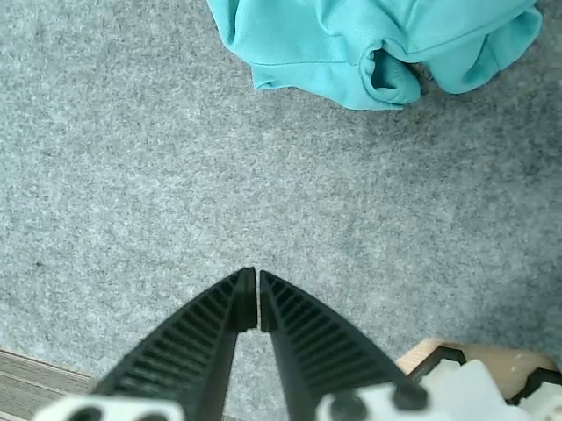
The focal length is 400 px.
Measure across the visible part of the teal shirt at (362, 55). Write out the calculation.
Physical span ≈ 14.1 cm
Edges: (235, 55), (522, 55)
Span in pixels = 522 - 235 = 287 px
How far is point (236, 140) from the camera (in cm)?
24.4
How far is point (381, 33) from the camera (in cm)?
17.8
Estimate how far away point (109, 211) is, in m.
0.270
